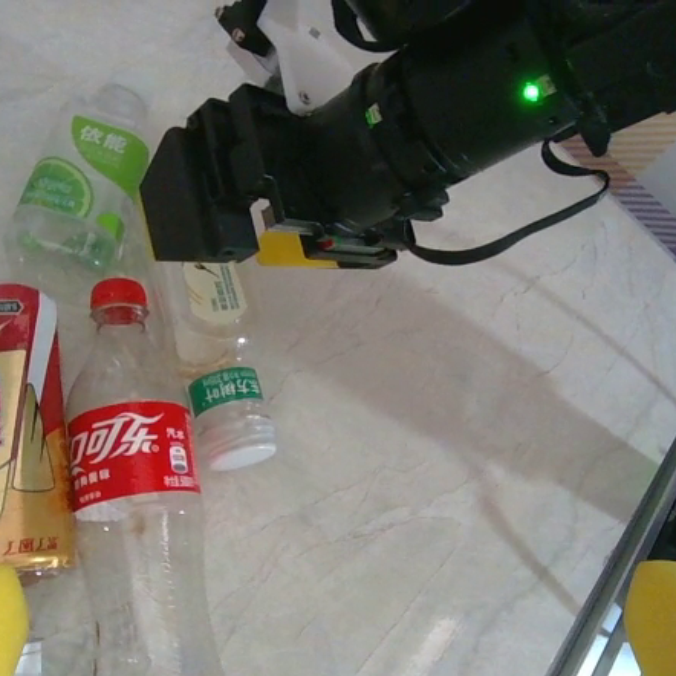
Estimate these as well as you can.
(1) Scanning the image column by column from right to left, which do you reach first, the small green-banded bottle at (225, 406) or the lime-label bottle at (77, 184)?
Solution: the small green-banded bottle
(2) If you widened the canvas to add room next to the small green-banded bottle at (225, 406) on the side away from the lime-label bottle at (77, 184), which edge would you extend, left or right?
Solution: right
